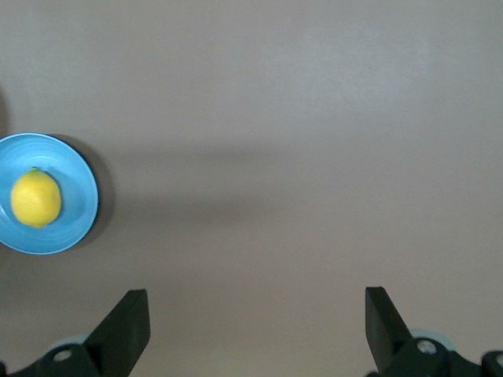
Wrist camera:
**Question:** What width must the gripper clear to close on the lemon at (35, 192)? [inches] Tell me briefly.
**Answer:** Best guess: 3.0 inches.

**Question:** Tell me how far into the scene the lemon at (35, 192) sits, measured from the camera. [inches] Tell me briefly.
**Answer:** Roughly 21.4 inches from the viewpoint.

